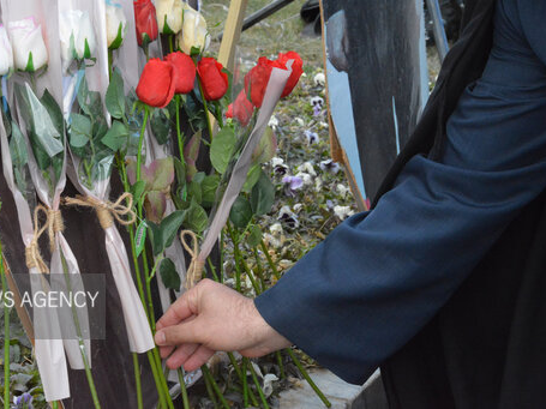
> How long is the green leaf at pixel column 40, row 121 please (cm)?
9
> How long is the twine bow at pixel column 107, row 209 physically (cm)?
9
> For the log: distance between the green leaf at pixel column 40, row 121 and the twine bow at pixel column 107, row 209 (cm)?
15
